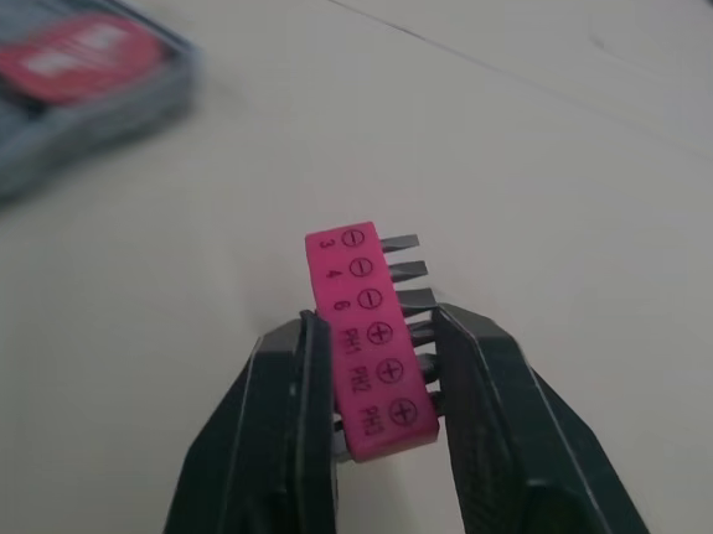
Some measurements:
* **distance camera to the pink bit holder located at x=365, y=346:** 9.3cm
* **camera range to the point at x=423, y=435:** 8.5cm
* **est. distance the pink bit holder located at x=365, y=346 to the point at x=10, y=86:** 18.6cm
* **less depth (the point at x=13, y=171 vs the point at x=175, y=76):** The point at x=13, y=171
* **more distant: the point at x=61, y=157 or the point at x=210, y=421:** The point at x=61, y=157
* **measured distance the point at x=13, y=171 to the point at x=175, y=76:** 7.1cm
* **Euclidean distance the point at x=61, y=157 to the point at x=583, y=449:** 19.0cm
* **the point at x=10, y=86 depth (from camera):** 18.7cm
